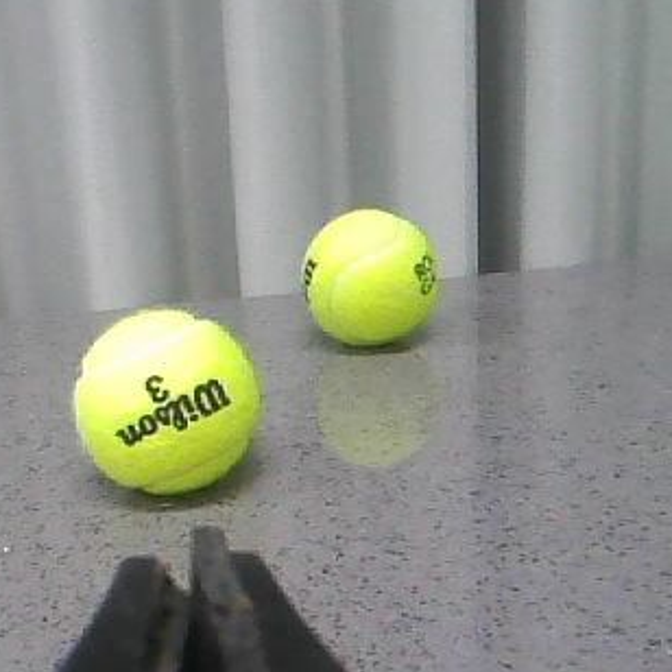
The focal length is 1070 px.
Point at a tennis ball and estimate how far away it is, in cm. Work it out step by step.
Location: (166, 398)
Endpoints: (75, 402), (260, 402)
Size in pixels = 260 - 75 = 185 px
True size ≈ 6.7 cm
Depth = focal length × true size / size in pixels = 1070 × 6.7 / 185 = 38.8 cm
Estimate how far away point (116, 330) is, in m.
0.393
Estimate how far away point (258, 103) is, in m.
0.639
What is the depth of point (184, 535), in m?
0.367
